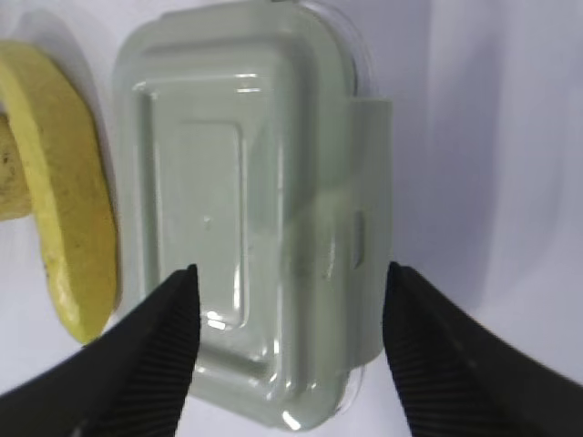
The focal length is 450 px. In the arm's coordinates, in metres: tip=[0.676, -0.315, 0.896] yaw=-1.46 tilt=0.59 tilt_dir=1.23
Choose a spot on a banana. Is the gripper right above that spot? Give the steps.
Banana: at (49, 117)
Where the gripper would land: (315, 278)
Offset right in the image ~ -0.176 m
Offset up in the image ~ 0.048 m
Image right, in the arm's axes = (cos(yaw), sin(yaw)) = (cos(-1.46), sin(-1.46)) = (0.111, -0.994)
Image up, in the arm's axes = (-sin(yaw), cos(yaw)) = (0.994, 0.111)
Move = offset right * image right + offset up * image up = -0.176 * (0.111, -0.994) + 0.048 * (0.994, 0.111) = (0.028, 0.180) m
Target = tip + move = (0.676, -0.315) + (0.028, 0.180) = (0.704, -0.135) m
Length of the move = sqrt(0.028**2 + 0.180**2) = 0.182 m
Lined up (within 0.02 m)? 0.182 >= 0.02, so no
